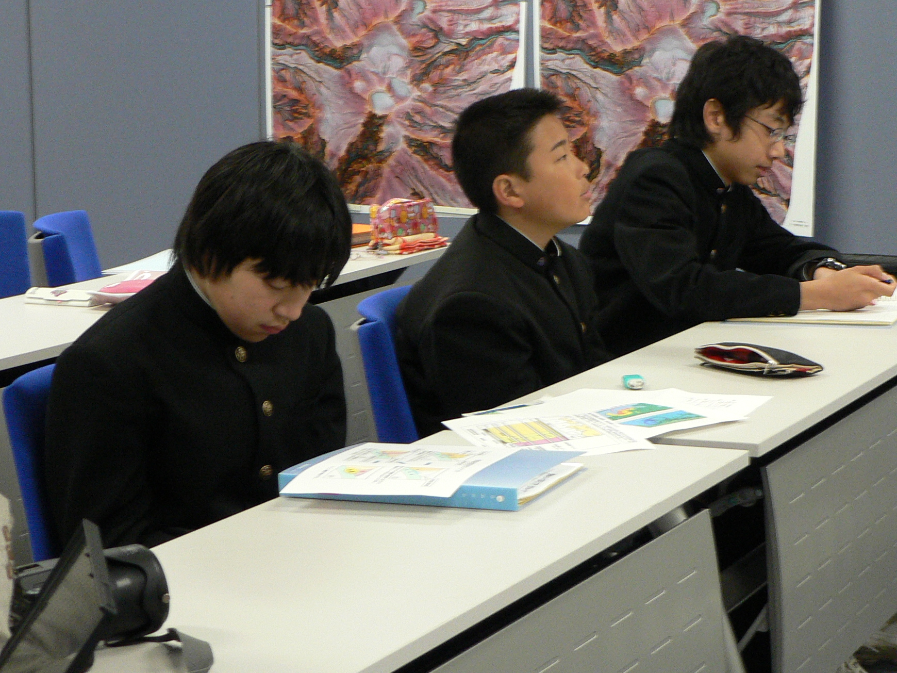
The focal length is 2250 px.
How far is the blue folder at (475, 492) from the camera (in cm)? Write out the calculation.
Edge pixels: (278, 474), (570, 474)
Physical size ~ 37.0 cm
Size in pixels = 570 - 278 = 292 px
Depth = focal length * physical size / size in pixels = 2250 * 37.0 / 292 = 285.1 cm
